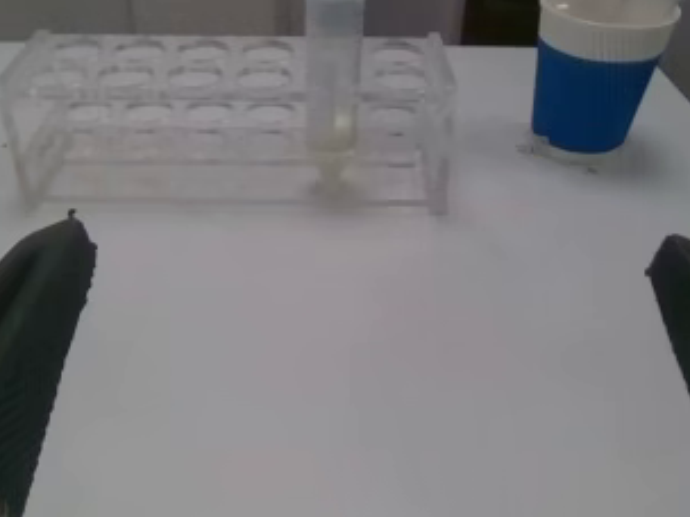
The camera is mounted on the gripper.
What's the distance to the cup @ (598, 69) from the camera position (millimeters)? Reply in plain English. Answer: The depth at the cup @ (598, 69) is 424 mm.
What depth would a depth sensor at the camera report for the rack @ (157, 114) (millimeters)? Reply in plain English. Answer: The estimated depth of the rack @ (157, 114) from the camera is 387 mm.
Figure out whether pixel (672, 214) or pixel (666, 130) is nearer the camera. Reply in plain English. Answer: Checking pixel (666, 130) against pixel (672, 214), the one with less depth is pixel (672, 214).
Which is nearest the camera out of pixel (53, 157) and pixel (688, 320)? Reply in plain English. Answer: Of pixel (688, 320) and pixel (53, 157), the one nearer the lens is pixel (688, 320).
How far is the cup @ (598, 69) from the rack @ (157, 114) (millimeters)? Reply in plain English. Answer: Between the cup @ (598, 69) and the rack @ (157, 114), the distance is 246 mm.
